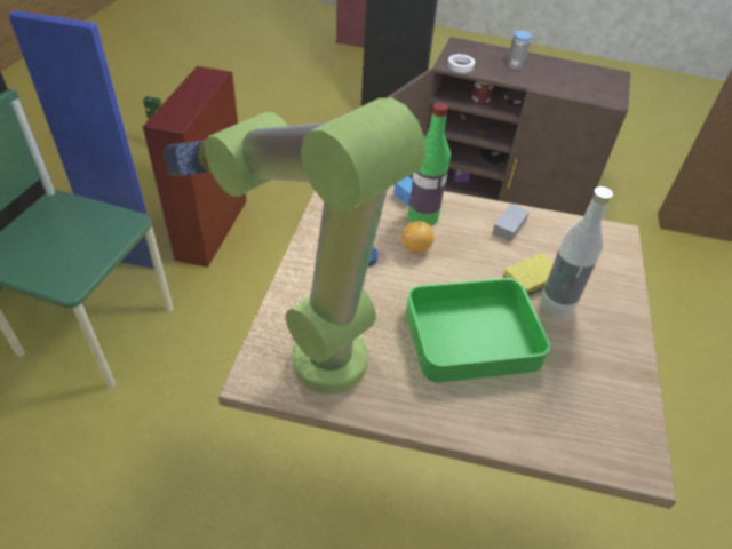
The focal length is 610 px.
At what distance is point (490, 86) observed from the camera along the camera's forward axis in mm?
2437

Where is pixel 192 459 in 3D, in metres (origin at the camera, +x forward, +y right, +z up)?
(1.973, -0.558, -0.595)

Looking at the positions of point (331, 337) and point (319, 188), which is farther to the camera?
point (331, 337)

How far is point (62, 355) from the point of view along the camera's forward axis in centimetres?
222.7

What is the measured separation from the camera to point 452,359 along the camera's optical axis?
3.896 ft

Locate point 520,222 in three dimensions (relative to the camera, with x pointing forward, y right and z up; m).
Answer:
(1.446, 0.366, 0.123)

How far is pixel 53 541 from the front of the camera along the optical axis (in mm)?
1773

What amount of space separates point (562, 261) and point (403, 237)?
1.155ft

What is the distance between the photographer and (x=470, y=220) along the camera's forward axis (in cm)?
148.8

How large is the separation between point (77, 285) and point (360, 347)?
1.116 meters

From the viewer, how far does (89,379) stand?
85.11 inches

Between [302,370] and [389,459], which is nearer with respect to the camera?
[302,370]

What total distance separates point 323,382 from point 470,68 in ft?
5.579

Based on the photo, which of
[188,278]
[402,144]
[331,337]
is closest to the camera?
[402,144]

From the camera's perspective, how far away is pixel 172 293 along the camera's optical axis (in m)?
2.463

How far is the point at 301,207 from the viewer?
2.879m

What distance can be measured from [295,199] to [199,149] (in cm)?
181.6
